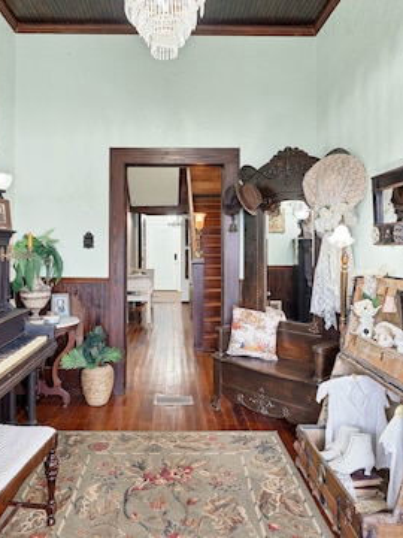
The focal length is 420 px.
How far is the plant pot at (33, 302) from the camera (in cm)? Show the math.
Endpoints: (36, 287), (36, 318)
True size ≈ 23.0 cm
Size in the image = 318 - 287 = 31 px
Distance = focal length * true size / size in the image = 420 * 23.0 / 31 = 311.6 cm
